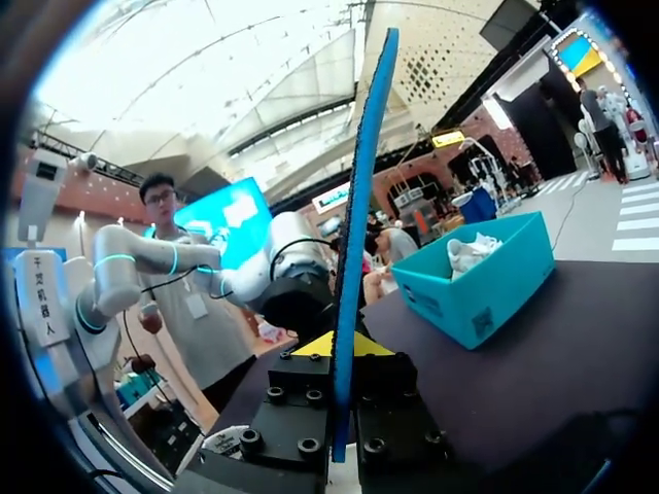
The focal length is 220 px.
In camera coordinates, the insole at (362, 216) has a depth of 7 cm.
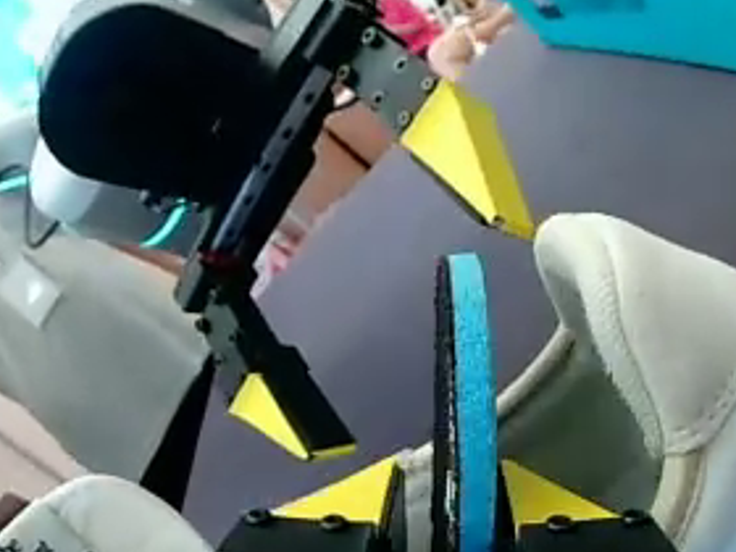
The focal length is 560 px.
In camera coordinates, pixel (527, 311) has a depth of 30 cm.
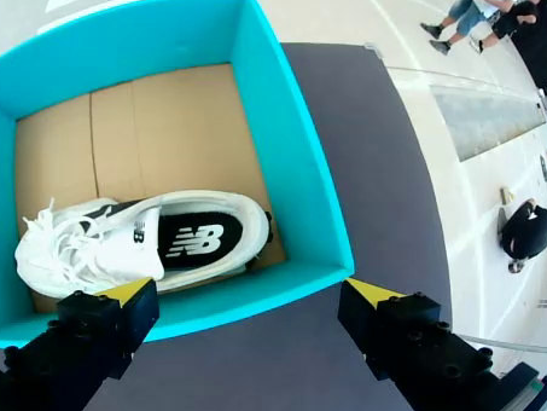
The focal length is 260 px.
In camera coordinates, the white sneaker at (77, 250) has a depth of 18 cm.
